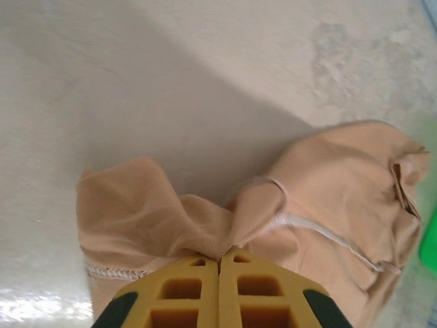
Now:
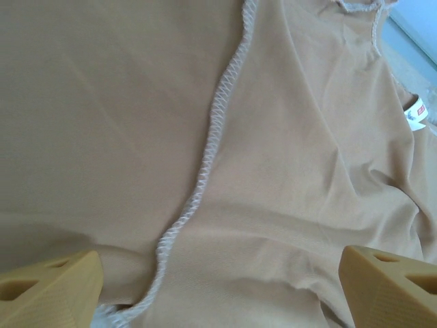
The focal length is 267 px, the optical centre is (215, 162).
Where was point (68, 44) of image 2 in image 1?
out of view
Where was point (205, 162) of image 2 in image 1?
out of view
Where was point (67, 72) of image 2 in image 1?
out of view
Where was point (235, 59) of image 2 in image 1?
out of view
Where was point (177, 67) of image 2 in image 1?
out of view
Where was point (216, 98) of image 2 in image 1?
out of view
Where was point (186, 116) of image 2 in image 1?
out of view
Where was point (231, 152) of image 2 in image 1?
out of view
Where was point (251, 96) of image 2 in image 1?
out of view
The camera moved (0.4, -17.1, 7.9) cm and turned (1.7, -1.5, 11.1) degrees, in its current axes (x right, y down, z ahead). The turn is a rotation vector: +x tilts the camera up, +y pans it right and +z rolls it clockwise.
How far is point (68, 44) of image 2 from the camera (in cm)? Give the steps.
In image 1: out of view, so can't triangulate
Estimated depth ≈ 9.3 cm
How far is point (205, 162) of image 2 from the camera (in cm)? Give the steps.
In image 1: out of view, so can't triangulate
Estimated depth ≈ 12.4 cm
